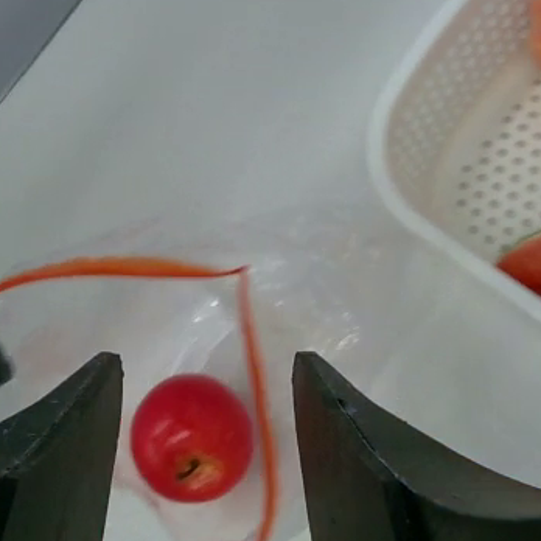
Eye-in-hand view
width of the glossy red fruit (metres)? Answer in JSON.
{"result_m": 0.076}
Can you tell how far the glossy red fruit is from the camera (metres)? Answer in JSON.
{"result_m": 0.368}
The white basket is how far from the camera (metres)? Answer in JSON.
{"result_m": 0.407}
